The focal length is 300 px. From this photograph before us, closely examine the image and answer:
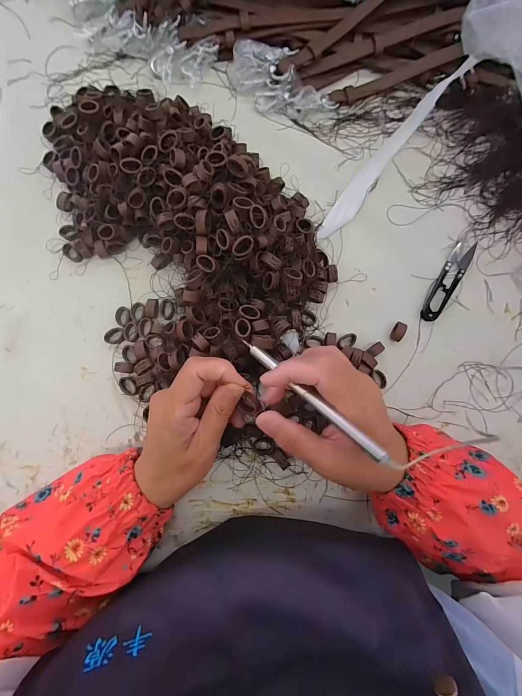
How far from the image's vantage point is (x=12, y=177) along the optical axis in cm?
33.9

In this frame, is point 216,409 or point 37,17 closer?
point 216,409

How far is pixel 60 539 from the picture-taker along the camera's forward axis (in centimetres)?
21.6

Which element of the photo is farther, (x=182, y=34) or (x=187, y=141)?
(x=182, y=34)

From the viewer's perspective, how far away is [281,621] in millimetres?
194

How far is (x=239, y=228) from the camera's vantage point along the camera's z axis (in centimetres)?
27.0

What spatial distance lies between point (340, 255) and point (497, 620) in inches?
12.86

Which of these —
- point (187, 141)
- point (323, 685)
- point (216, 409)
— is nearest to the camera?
point (323, 685)

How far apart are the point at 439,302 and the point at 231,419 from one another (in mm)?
254

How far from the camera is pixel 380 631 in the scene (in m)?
0.184

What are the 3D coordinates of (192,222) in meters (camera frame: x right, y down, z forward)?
(-0.063, -0.116, 0.277)

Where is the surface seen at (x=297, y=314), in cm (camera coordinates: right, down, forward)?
(3.7, -3.5, 31.0)

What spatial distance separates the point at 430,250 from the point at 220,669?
39.7cm

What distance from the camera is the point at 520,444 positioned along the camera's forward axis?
12.47 inches

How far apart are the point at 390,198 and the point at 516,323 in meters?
0.194

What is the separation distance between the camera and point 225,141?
0.310 m

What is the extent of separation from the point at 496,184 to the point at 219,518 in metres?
0.471

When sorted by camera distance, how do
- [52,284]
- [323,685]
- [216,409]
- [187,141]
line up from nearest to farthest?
[323,685], [216,409], [187,141], [52,284]

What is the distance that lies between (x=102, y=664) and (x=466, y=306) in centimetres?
42.4

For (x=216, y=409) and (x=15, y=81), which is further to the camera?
(x=15, y=81)

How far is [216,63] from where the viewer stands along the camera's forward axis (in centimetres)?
35.6

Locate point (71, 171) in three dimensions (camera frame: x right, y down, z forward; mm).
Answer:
(-203, -189, 323)

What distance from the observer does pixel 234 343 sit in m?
0.284
